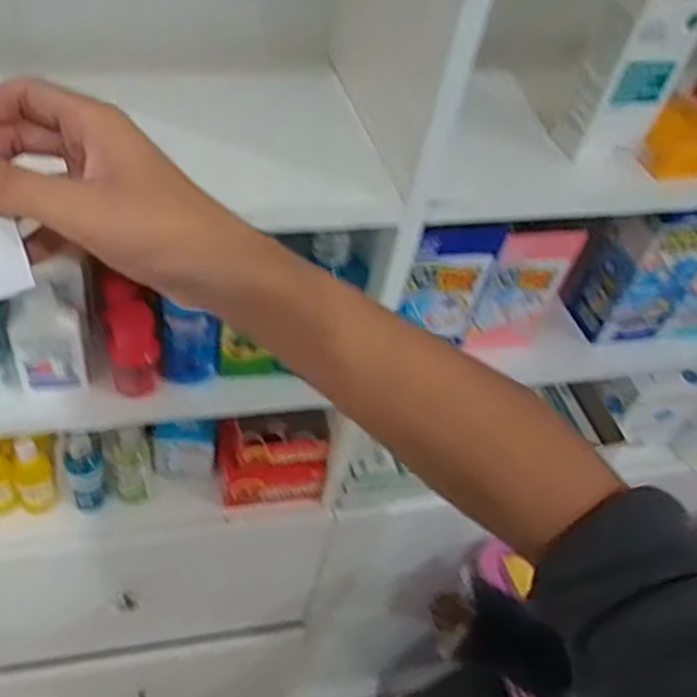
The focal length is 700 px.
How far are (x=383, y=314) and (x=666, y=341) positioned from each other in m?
0.63

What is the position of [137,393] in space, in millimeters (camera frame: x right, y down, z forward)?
(-198, 42, 635)

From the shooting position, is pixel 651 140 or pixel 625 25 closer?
pixel 625 25

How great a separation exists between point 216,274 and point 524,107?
0.48m

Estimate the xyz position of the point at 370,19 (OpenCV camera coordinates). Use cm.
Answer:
(1.6, -28.2, 61.5)

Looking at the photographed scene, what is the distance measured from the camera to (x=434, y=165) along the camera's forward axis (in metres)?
0.52

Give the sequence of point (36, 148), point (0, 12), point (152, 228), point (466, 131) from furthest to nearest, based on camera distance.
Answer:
point (0, 12) > point (466, 131) > point (36, 148) > point (152, 228)

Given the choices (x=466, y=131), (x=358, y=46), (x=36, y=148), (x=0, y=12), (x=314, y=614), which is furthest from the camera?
(x=314, y=614)

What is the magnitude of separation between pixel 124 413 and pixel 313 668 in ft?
2.84

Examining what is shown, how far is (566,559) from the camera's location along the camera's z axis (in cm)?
33.2

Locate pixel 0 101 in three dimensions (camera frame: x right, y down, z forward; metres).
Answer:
(-0.141, -0.100, 0.270)

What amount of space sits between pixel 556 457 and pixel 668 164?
40.2cm

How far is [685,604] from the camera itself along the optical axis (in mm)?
304

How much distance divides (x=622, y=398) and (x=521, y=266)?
32.9 cm

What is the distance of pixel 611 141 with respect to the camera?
2.018 ft

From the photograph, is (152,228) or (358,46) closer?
(152,228)

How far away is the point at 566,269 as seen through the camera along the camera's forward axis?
0.69 m

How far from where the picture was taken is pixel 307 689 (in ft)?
4.27

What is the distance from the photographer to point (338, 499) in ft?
2.75

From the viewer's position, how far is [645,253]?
710 mm

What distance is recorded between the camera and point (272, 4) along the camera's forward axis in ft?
2.18

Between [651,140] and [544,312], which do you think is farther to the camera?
[544,312]

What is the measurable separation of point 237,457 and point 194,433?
0.208ft
